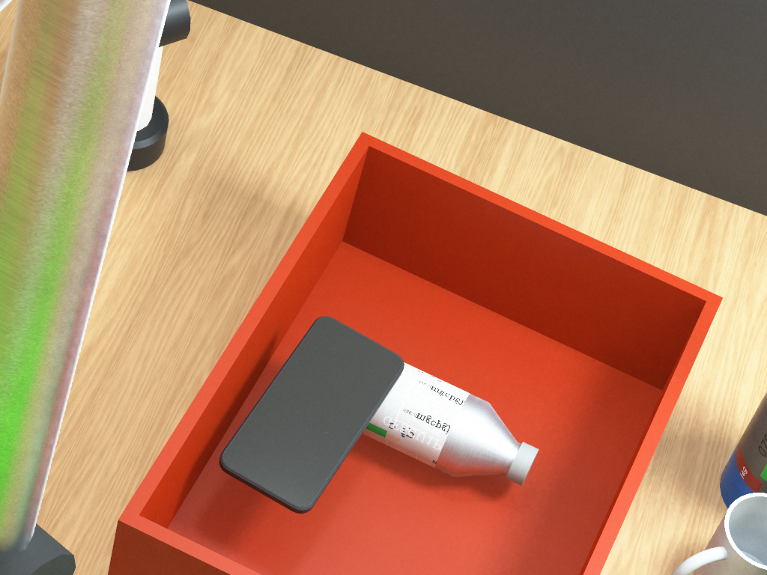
point <16, 428> or the bottle @ <449, 429> nearer to camera
Answer in a sentence. Answer: Between point <16, 428> and the bottle @ <449, 429>, the one that comes first in depth is point <16, 428>.
How far is the phone @ <311, 415> from me, looking through this camera? Tell me briefly. Answer: The camera is separated from the phone @ <311, 415> by 1.65 meters.
Is the separation between point <422, 243> and the camera under 2.3 meters? Answer: Yes.
Determine whether point <45, 360> or point <470, 204> is closer to the camera. Answer in a sentence. Answer: Of point <45, 360> and point <470, 204>, the shallower in depth is point <45, 360>.
Report the depth value at point <191, 124>. Answer in a sentence. Answer: From where the picture was taken, point <191, 124> is about 1.89 meters away.
What distance is point <591, 371> from the camera at? Tell me briefly. Answer: Point <591, 371> is at a depth of 1.81 meters.
Estimate the distance that separates point <191, 124> and the bottle @ <449, 429>. Tell me briefly. Answer: Between point <191, 124> and the bottle @ <449, 429>, the distance is 0.38 meters.
Guess how far point <331, 555> is from the lens. Tell me briefly. Answer: The camera depth at point <331, 555> is 1.66 meters.
